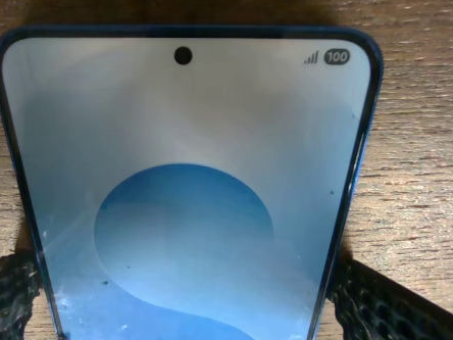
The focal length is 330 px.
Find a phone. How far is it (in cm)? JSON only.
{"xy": [187, 129], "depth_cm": 7.0}
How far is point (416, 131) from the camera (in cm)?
7.8
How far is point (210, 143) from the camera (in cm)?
7.1
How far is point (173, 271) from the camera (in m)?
0.086
